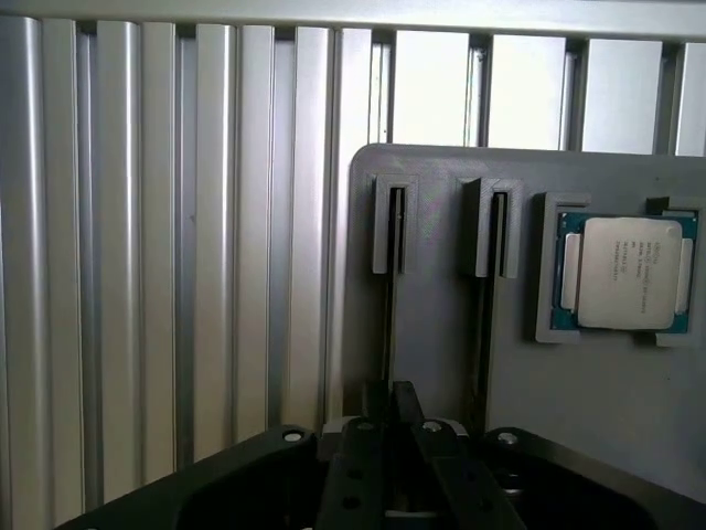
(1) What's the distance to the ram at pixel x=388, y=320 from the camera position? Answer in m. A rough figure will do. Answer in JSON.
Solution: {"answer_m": 0.17}
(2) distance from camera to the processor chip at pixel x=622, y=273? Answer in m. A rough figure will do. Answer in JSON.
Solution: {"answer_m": 0.16}
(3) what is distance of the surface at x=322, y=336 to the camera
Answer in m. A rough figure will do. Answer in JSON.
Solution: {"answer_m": 0.18}
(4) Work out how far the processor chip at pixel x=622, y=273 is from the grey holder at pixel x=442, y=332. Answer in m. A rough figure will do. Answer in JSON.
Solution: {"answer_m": 0.07}
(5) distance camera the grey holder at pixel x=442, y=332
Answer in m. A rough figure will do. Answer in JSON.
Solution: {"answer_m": 0.18}
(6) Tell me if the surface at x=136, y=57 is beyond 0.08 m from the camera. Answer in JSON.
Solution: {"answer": true}
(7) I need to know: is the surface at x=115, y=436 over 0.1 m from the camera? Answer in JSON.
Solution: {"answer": true}
